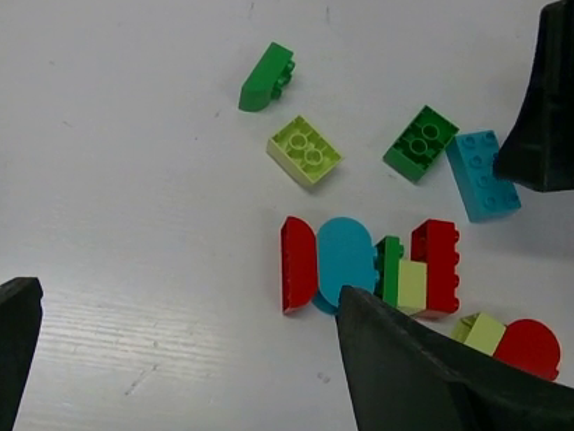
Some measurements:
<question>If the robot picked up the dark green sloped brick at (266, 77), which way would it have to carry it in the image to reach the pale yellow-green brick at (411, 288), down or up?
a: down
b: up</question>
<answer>a</answer>
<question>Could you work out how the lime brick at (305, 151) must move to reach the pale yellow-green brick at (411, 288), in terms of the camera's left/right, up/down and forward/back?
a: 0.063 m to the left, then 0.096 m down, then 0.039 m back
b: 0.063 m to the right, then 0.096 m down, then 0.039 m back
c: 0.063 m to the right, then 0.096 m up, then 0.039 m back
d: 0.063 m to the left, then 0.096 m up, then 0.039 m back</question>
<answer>b</answer>
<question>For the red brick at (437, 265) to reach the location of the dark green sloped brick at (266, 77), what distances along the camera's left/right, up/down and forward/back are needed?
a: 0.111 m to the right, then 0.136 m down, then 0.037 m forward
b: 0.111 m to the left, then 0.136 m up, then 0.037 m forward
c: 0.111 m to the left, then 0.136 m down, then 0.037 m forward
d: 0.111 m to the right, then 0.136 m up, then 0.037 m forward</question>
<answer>b</answer>
